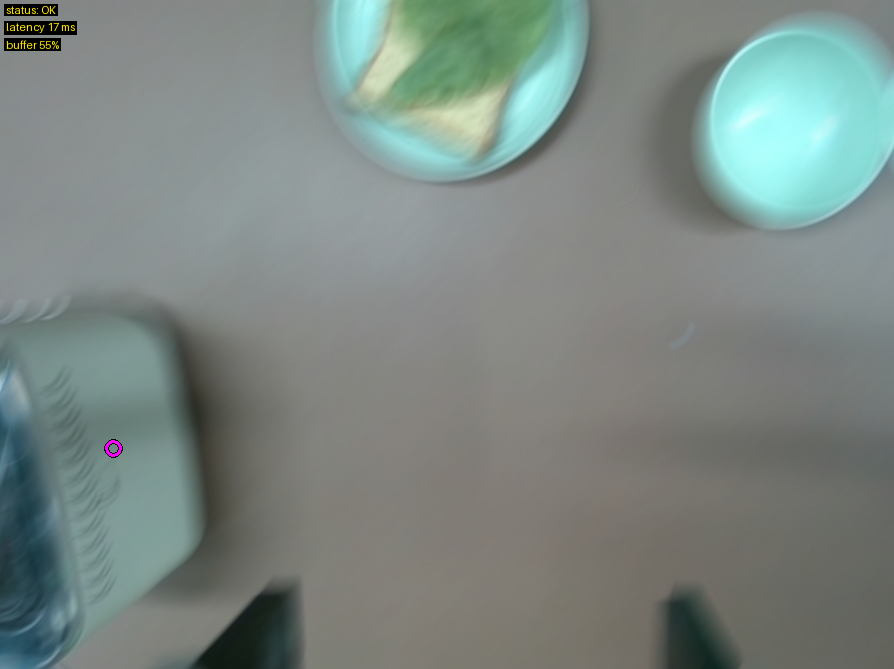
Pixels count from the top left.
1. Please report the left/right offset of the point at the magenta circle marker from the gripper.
Left 29.8 centimetres.
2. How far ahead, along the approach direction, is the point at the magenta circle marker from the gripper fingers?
About 30.4 centimetres.
